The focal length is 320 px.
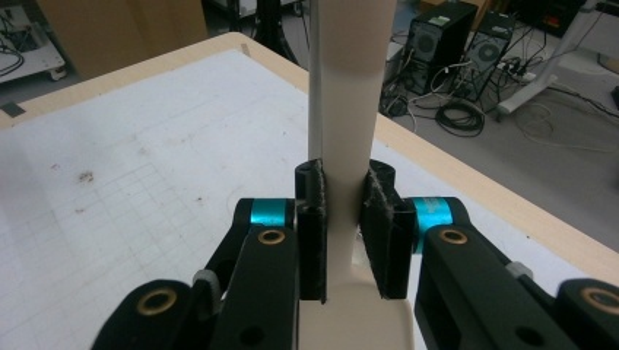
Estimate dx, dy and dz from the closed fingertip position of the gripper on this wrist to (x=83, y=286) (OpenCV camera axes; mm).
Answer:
(-229, 103, 195)

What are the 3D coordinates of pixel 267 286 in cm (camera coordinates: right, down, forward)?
(-0.7, 1.9, 5.5)

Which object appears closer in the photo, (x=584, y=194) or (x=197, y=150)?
(x=197, y=150)

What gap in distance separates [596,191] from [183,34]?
7.043 ft

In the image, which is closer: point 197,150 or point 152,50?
point 197,150

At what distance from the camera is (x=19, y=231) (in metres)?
0.348

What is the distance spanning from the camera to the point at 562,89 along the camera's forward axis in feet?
5.628

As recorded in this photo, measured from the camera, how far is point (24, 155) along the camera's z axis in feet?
1.405

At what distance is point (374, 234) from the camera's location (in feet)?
0.289

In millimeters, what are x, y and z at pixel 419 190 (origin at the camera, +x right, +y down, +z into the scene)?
(138, 20, 397)

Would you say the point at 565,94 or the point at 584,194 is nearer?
the point at 584,194

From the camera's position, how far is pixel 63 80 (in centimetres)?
173.4

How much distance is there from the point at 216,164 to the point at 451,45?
150.6 cm

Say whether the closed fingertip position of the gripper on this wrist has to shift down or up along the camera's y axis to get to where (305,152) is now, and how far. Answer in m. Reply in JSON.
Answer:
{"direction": "up", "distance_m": 0.037}

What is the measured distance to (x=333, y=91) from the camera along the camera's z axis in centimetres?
8.0

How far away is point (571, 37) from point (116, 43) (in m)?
2.215

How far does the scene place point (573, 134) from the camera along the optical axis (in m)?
1.471

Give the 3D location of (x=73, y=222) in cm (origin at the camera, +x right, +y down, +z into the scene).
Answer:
(-26.7, 5.4, 35.7)

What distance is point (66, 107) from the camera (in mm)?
517

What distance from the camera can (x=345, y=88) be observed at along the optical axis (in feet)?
0.258

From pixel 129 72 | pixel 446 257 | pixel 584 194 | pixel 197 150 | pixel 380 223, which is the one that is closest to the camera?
pixel 446 257

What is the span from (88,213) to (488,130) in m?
1.583

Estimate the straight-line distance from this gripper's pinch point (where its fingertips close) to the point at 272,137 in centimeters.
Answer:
35.7

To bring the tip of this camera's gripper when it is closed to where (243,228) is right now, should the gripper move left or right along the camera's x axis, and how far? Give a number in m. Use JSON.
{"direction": "left", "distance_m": 0.026}

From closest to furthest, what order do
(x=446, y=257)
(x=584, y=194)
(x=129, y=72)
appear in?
(x=446, y=257), (x=129, y=72), (x=584, y=194)

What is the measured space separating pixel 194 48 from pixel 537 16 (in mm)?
2517

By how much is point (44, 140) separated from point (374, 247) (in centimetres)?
53.9
